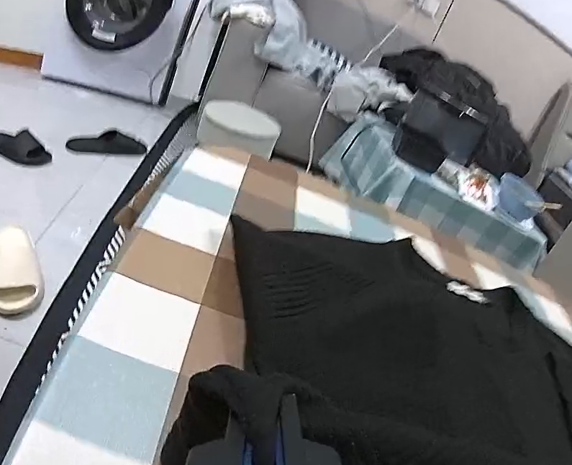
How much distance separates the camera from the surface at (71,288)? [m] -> 0.96 m
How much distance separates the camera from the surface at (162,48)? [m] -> 1.89 m
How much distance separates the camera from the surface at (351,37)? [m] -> 2.30 m
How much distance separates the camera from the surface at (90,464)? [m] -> 0.19 m
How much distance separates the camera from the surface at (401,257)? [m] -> 0.48 m
